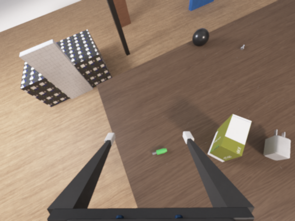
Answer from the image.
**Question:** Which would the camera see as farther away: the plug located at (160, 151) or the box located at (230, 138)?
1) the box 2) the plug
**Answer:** 2

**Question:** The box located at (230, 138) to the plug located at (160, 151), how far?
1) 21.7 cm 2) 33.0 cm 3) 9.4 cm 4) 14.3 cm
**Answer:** 4

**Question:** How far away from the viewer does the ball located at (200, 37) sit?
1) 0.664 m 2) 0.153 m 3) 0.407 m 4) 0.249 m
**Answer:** 3

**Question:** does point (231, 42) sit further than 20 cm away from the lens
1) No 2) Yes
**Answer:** 2

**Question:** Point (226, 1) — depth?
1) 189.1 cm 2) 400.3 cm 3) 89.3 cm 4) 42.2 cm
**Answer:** 1

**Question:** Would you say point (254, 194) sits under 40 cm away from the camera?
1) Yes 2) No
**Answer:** 1

